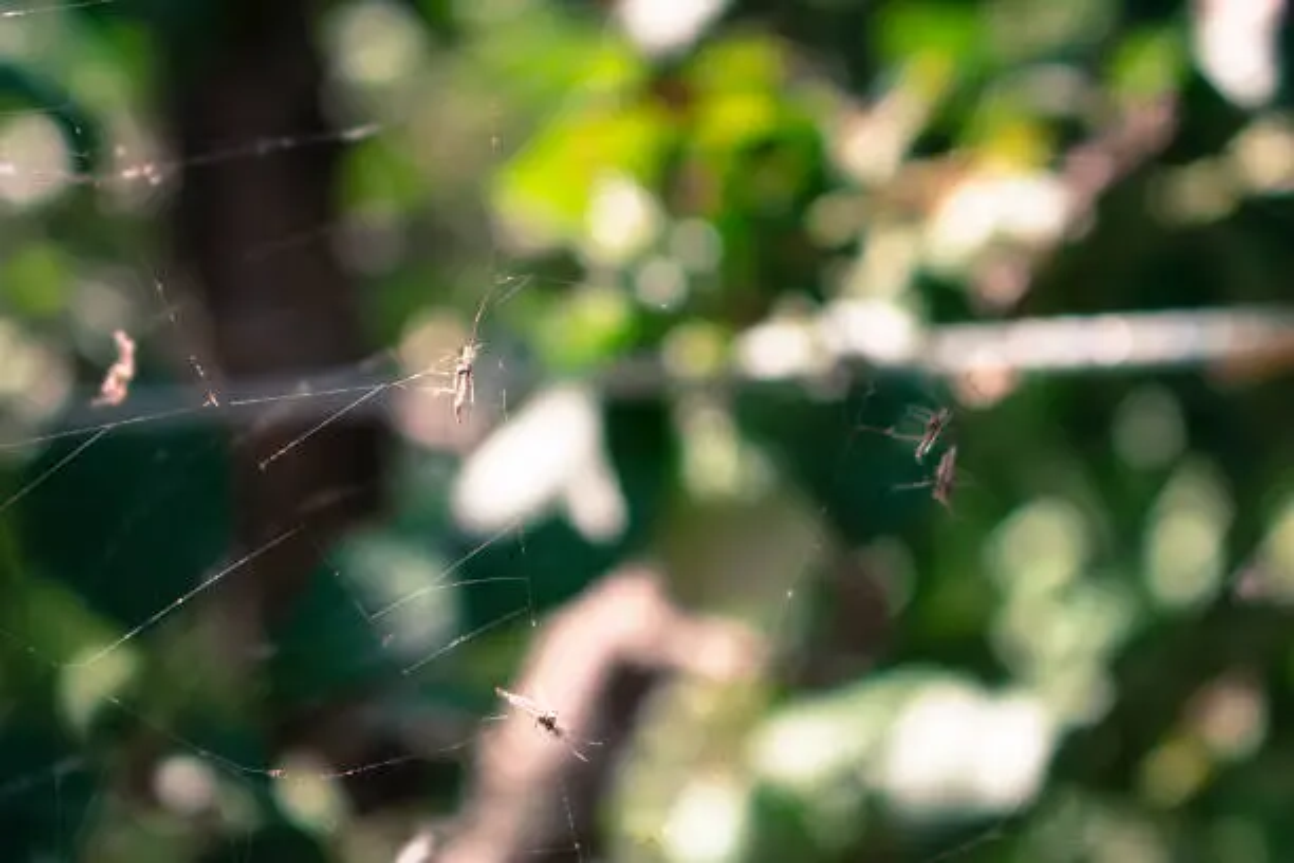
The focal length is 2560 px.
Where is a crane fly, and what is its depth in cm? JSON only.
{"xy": [470, 356], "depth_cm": 25.6}
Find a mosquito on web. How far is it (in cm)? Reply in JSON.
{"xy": [546, 722], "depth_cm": 24.4}
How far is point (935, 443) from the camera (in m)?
0.293
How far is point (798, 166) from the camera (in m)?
0.326
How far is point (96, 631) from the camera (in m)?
0.256
